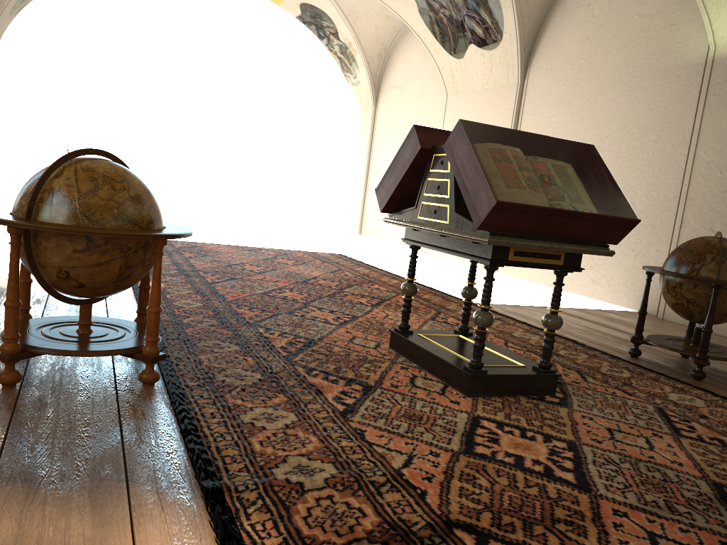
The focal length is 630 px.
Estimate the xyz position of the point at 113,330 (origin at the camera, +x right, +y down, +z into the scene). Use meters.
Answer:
(-1.72, 0.31, 4.34)

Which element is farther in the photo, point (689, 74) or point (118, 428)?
point (689, 74)

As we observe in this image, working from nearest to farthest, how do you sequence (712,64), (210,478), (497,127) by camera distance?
(210,478) < (497,127) < (712,64)

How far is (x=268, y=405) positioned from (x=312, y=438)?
53cm

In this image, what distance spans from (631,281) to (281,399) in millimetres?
8560

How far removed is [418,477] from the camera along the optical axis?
3087mm

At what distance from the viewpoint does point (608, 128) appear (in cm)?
1149

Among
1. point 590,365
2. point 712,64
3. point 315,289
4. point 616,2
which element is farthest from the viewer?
point 616,2

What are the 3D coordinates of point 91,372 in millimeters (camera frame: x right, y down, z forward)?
(-1784, 571, 4125)

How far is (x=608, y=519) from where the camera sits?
2907 millimetres

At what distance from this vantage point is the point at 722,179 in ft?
30.4

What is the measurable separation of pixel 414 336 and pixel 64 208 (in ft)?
9.88

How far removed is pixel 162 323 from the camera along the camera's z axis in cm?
557

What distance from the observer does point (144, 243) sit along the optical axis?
12.9 ft

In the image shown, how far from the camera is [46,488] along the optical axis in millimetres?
2618

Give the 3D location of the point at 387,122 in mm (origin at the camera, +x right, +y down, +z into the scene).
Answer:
(779, -5179, 20030)

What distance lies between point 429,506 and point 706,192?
338 inches

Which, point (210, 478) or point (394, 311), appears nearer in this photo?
point (210, 478)

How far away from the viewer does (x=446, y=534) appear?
260 centimetres

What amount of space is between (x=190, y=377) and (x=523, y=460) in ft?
7.17

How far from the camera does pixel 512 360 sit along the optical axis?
5.05m

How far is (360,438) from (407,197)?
8.30 ft

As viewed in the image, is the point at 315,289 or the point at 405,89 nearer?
the point at 315,289
